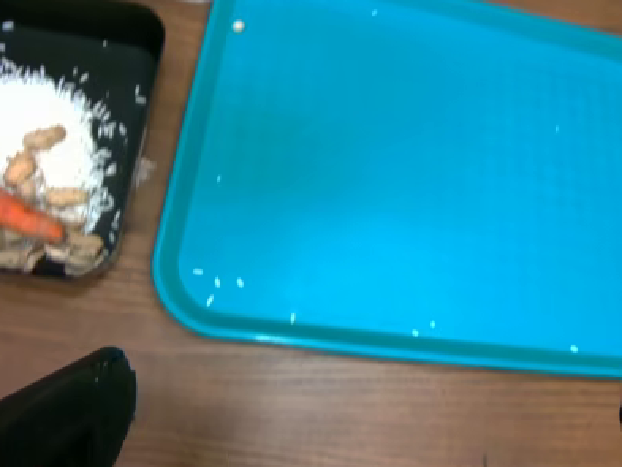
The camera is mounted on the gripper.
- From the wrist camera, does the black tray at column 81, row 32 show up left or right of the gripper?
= left
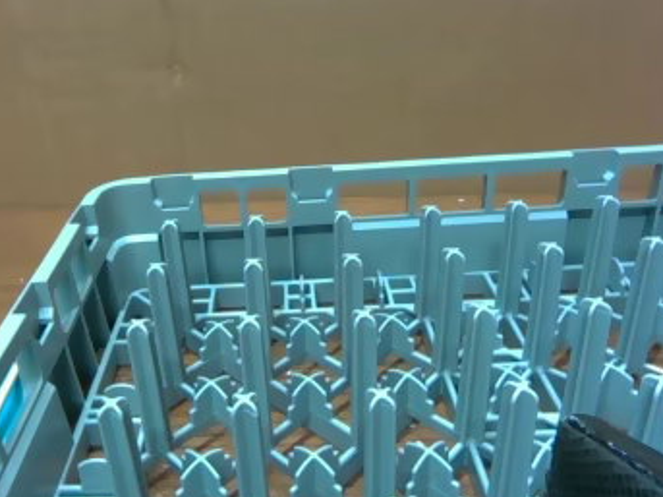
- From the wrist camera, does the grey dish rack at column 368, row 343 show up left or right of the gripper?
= right
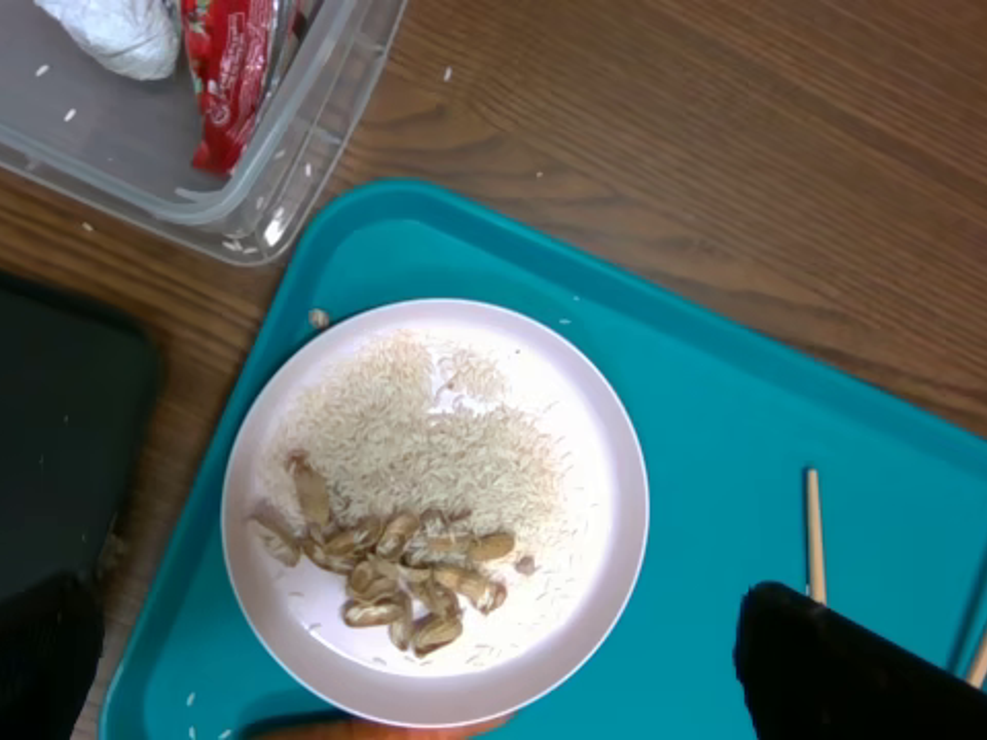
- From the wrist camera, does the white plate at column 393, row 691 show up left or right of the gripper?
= left
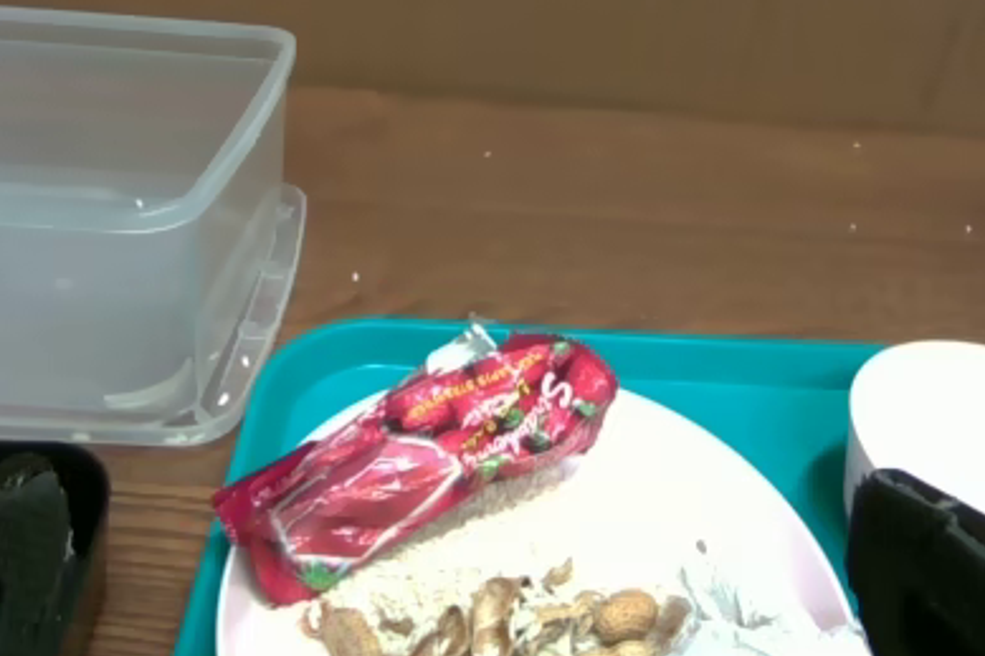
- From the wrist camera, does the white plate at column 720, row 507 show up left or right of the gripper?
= right
